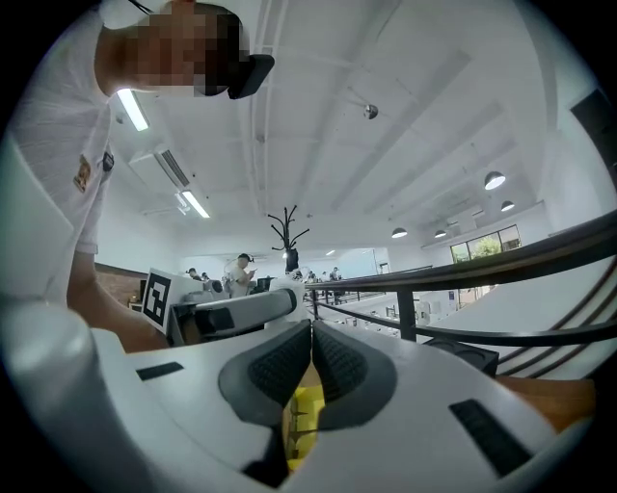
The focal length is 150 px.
What distance separates pixel x=216, y=180 from the camera?
[A] 5.6 metres
[B] 3.4 metres
B

Compare pixel x=213, y=142 with pixel x=191, y=246: which one is closer to the camera?
[A] pixel x=213, y=142
[B] pixel x=191, y=246
A

Which one's nearer, pixel x=276, y=203 or pixel x=362, y=149?
[A] pixel x=276, y=203
[B] pixel x=362, y=149
B

